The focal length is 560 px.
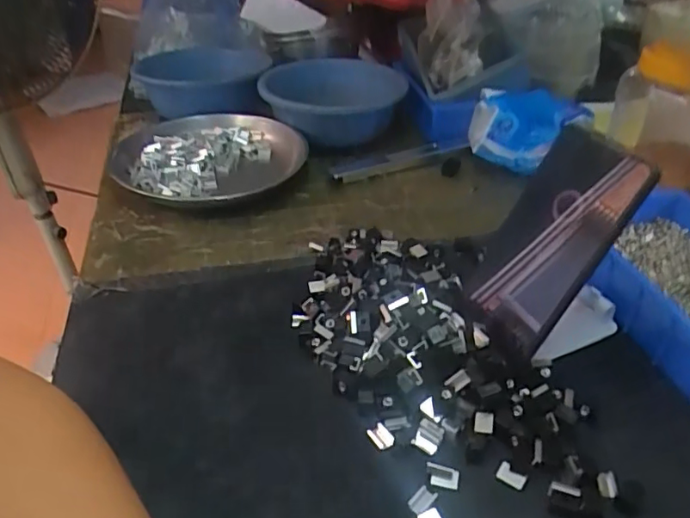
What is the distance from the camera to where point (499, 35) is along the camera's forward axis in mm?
771

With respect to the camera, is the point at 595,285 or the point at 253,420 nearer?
the point at 253,420

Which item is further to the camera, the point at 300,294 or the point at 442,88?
the point at 442,88

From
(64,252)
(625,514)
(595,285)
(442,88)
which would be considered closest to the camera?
(625,514)

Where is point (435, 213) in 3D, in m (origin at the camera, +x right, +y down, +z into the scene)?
(0.104, -0.052, 0.649)

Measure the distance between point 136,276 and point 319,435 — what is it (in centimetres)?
25.2

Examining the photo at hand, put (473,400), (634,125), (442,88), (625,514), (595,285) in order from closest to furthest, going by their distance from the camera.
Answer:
(625,514) < (473,400) < (595,285) < (634,125) < (442,88)

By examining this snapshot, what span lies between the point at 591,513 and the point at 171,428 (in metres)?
0.27

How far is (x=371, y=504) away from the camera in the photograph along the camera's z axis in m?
0.34

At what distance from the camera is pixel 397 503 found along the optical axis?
33.5 cm

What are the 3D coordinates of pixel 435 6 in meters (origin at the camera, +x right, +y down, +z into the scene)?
(0.117, -0.324, 0.725)

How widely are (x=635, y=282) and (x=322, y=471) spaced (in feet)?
0.96

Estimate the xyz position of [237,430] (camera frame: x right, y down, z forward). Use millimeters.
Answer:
(-72, 116, 381)

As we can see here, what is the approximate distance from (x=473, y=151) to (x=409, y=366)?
1.189ft

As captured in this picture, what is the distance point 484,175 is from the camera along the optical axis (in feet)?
2.26

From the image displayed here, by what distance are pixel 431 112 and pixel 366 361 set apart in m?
0.47

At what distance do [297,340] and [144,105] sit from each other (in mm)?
642

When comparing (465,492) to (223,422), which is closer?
(465,492)

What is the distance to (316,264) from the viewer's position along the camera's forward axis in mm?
518

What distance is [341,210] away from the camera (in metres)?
0.62

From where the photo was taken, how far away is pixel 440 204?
0.65m

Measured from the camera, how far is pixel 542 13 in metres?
0.86

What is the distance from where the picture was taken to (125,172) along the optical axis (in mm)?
680
